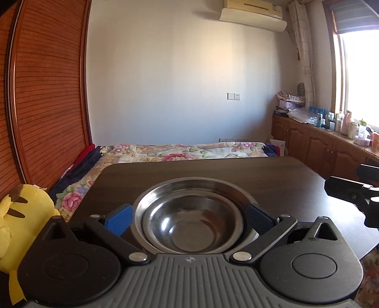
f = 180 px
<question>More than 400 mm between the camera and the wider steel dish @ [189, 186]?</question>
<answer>nope</answer>
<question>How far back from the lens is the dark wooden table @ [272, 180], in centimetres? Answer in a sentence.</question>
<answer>Relative to the camera, the dark wooden table @ [272, 180] sits at a depth of 44.4 cm.</answer>
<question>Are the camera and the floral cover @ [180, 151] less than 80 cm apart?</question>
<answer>nope</answer>
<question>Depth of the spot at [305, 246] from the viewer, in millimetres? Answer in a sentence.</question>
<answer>Along the camera's viewing axis, the spot at [305, 246] is 58 mm out.</answer>
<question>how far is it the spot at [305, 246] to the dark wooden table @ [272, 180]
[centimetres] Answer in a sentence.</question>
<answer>Measured in 3D, the distance from the spot at [305, 246] to the dark wooden table @ [272, 180] is 42.2 cm.</answer>
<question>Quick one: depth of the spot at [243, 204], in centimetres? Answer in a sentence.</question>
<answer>The distance from the camera to the spot at [243, 204] is 24.4 cm.</answer>
